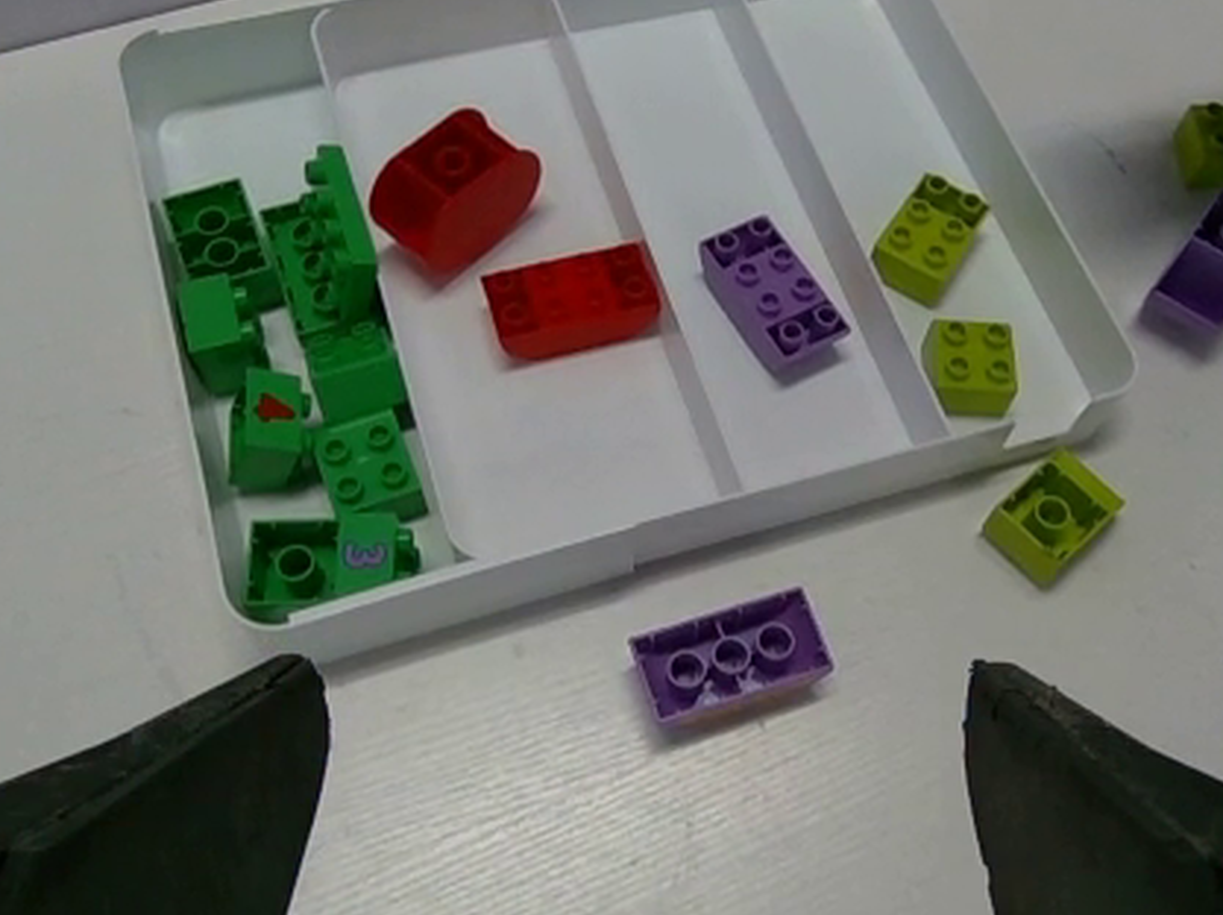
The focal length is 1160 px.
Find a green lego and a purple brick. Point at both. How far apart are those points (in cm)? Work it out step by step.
Green lego: at (1045, 523), depth: about 42.1 cm
Purple brick: at (746, 655), depth: about 39.5 cm
Offset across the image: about 12.0 cm
Depth offset = 42.1 - 39.5 = 2.6 cm
Straight-line distance = sqrt(offset across the image^2 + depth offset^2) = sqrt(12.0^2 + 2.6^2) = 12.3 cm
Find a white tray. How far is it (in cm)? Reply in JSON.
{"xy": [693, 92], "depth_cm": 51.4}
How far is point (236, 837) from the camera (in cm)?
12.0
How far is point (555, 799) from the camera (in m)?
0.390
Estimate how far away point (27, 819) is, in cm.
9.0
